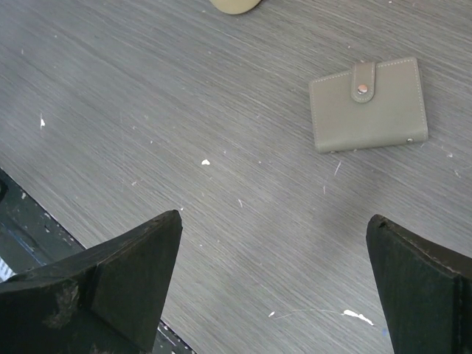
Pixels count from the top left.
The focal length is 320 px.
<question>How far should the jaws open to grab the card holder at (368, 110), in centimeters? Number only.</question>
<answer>10</answer>
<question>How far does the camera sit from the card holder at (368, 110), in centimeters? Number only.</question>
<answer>30</answer>
